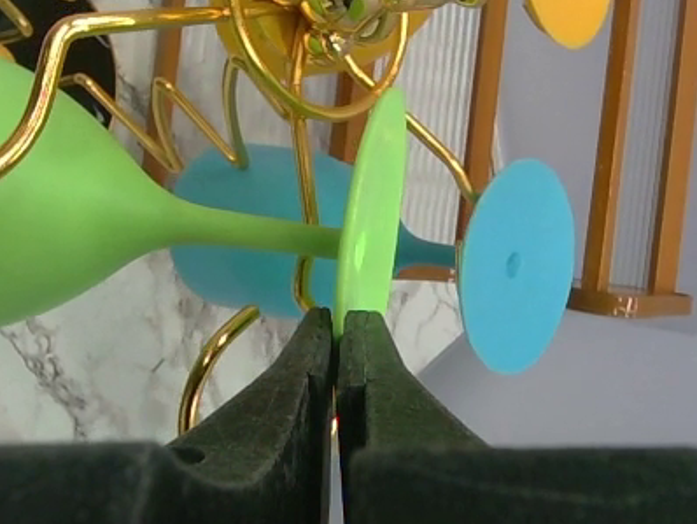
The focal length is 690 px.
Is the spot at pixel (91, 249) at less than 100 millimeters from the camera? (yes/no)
No.
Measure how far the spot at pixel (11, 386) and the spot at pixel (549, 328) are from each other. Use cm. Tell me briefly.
Between the spot at pixel (11, 386) and the spot at pixel (549, 328), the distance is 32.6 centimeters.
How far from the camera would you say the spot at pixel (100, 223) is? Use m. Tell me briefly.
The camera is separated from the spot at pixel (100, 223) by 0.154 meters.
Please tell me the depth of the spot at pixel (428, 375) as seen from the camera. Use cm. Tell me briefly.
The estimated depth of the spot at pixel (428, 375) from the camera is 75.9 centimeters.
